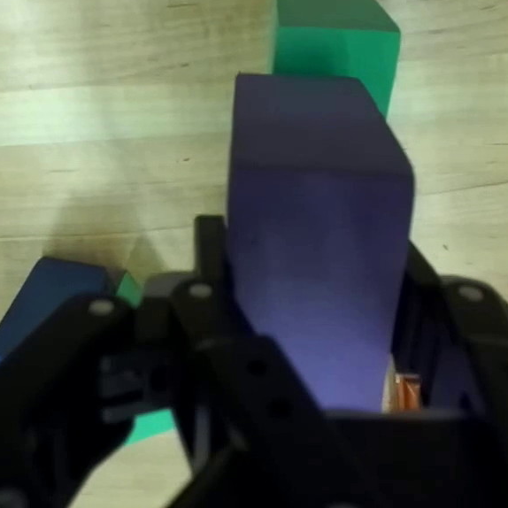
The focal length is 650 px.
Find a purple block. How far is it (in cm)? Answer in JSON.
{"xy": [319, 177], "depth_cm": 13.0}
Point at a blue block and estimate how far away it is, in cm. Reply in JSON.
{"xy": [60, 279], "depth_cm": 31.9}
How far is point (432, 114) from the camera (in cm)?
27.8
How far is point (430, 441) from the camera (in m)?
0.090
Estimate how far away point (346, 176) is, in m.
0.130
